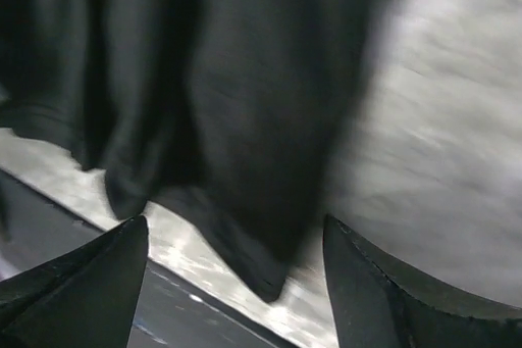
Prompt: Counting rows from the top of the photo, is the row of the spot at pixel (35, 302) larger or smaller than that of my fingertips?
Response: larger

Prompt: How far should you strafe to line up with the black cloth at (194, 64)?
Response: left by 1.4cm

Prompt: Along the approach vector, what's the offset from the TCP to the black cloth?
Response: roughly 3.6cm

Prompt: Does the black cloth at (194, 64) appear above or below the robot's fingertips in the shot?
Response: above

